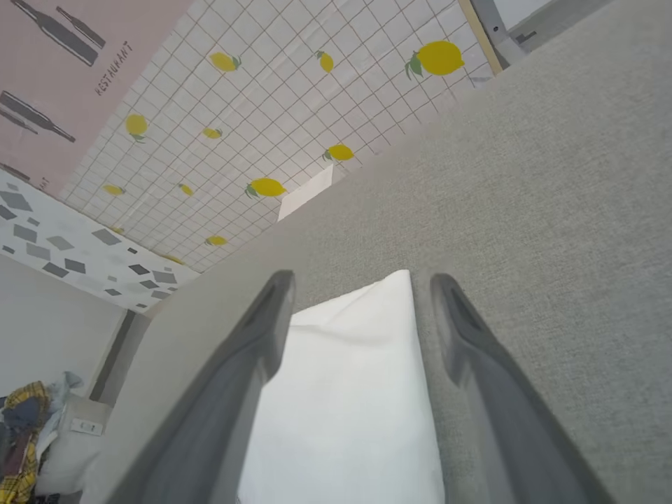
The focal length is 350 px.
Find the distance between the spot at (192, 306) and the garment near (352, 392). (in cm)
39.1 cm

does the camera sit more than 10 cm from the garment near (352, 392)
yes

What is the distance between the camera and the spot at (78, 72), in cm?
82.1 cm

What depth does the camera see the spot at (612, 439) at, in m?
0.136 m

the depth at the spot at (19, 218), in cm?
124.5 cm

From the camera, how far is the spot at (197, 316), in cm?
50.4 cm

